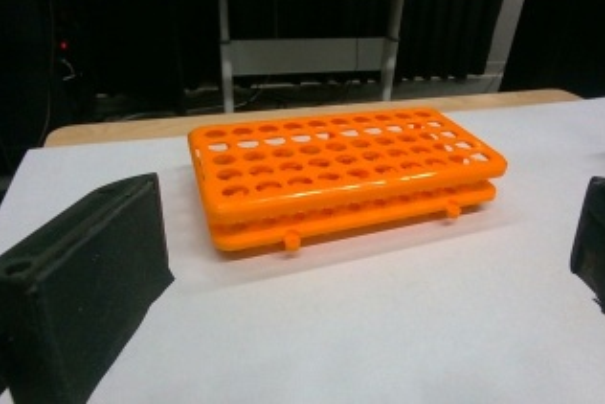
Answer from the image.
* **est. length of the orange rack:** 237 millimeters.
* **measured depth of the orange rack:** 302 millimeters.
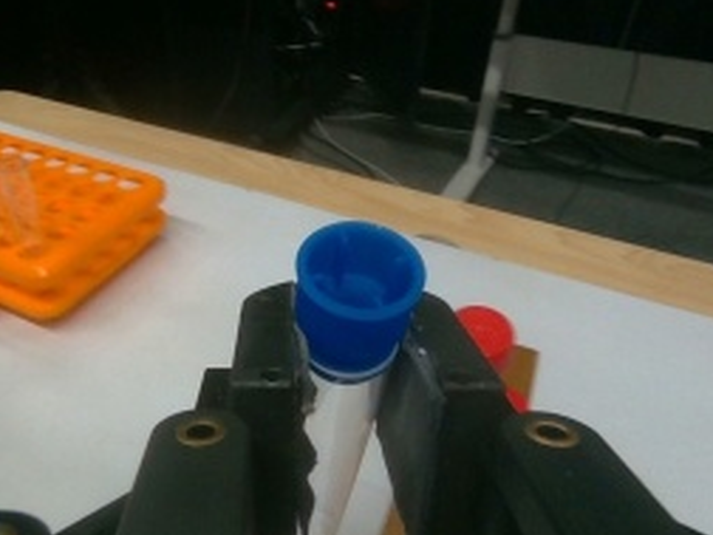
* **measured depth of the blue cap seen at (x=360, y=270):** 73 millimeters.
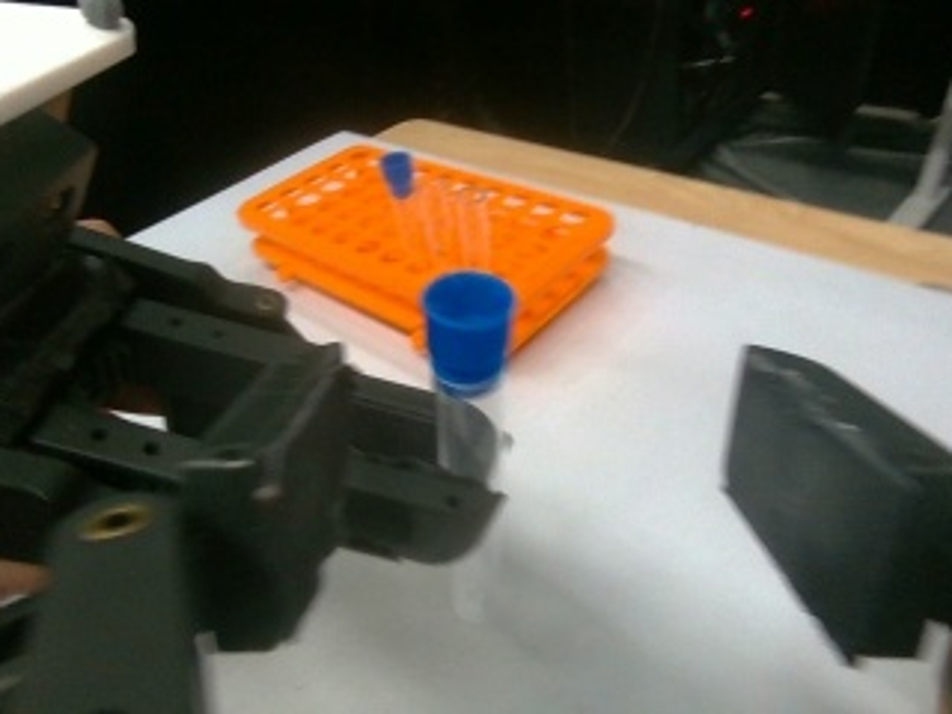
* **measured depth of the blue cap seen at (x=468, y=298):** 117 millimeters.
